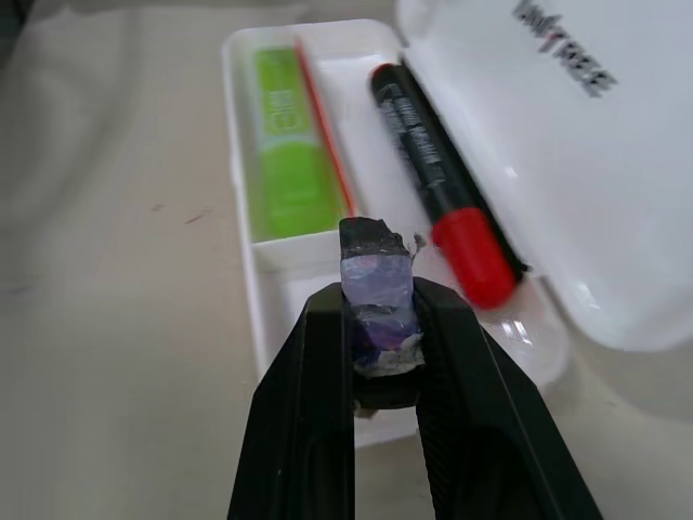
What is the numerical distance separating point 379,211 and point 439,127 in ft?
0.140

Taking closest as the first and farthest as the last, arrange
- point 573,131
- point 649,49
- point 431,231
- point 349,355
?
point 349,355, point 649,49, point 573,131, point 431,231

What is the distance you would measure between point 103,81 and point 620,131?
0.770 ft

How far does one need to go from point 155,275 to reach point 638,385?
163 millimetres

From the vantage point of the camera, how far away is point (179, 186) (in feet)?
0.591

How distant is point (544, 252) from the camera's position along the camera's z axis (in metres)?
0.141

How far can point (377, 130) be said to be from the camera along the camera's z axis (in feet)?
0.645

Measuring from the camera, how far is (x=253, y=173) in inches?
6.64

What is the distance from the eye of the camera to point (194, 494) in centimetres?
11.3

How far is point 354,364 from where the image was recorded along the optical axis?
0.251 ft

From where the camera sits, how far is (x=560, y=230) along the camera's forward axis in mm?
142

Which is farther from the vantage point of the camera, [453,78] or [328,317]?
[453,78]

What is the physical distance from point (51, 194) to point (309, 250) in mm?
116

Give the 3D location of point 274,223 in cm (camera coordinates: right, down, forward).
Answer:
(-2.4, -1.2, 15.0)

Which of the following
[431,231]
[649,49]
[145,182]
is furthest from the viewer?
[145,182]

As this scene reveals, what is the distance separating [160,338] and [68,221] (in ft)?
0.228

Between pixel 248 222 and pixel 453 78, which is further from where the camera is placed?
pixel 453 78

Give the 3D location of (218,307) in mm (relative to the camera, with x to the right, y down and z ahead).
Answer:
(-43, 17, 147)

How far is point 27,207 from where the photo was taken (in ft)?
0.563

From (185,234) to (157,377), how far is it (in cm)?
5.7

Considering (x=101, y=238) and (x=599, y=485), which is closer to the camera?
(x=599, y=485)

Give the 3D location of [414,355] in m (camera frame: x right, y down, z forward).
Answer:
(0.013, 0.017, 0.076)

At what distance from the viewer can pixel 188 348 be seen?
138 millimetres
